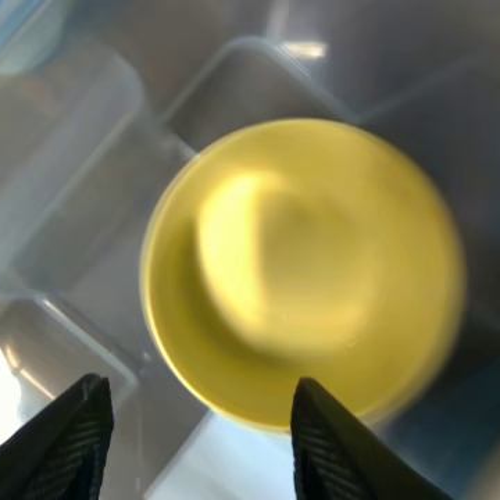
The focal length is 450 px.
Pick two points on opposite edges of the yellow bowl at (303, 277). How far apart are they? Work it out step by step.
Actual size ≈ 12.0 cm
Opposite edges: (142, 286), (462, 259)
Apparent size = √((462 − 142)² + (286 − 259)²) = 321 px
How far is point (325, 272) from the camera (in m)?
0.216
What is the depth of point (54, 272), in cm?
22.6
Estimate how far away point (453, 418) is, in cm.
20.6
